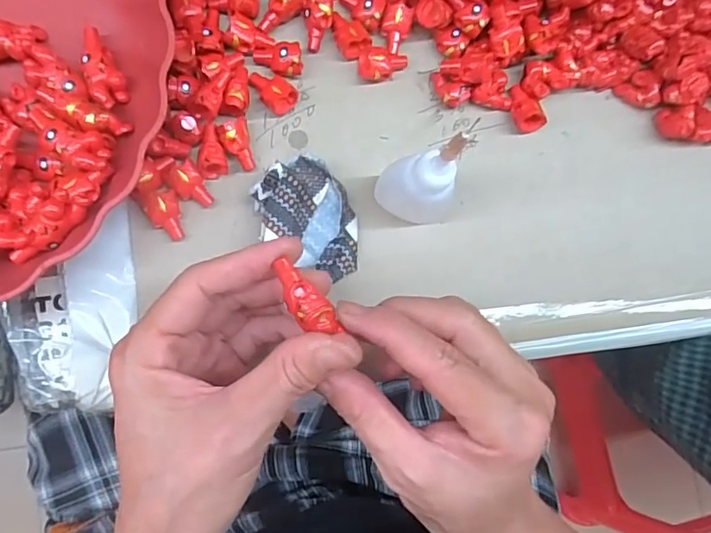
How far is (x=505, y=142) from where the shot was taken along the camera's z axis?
0.996ft

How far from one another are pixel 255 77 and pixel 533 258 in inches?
6.98

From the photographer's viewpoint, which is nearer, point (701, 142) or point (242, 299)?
point (242, 299)

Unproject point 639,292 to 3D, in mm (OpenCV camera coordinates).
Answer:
(157, 15, 308)

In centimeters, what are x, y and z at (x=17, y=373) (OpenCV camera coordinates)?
(-16.7, 5.3, 25.9)

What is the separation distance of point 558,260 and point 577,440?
74.8 centimetres

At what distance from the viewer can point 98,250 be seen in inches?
10.27

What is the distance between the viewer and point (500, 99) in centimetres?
29.9

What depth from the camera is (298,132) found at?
28.6 cm

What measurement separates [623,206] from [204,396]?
252 mm

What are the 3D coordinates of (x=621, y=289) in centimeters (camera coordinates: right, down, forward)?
(14.7, 1.3, 30.7)

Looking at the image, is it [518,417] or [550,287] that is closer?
[518,417]

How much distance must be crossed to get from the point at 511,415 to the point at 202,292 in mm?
122

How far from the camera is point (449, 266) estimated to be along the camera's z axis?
289 millimetres

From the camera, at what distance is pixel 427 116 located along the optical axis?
11.74 inches

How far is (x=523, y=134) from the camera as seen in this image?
0.997 ft

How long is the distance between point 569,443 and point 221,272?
3.015ft

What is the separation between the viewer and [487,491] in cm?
20.7

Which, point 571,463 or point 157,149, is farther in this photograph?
point 571,463

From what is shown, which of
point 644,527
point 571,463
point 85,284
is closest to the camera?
point 85,284

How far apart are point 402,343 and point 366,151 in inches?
5.10

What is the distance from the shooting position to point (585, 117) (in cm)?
31.1

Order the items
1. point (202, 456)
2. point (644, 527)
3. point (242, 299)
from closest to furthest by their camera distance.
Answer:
point (202, 456)
point (242, 299)
point (644, 527)
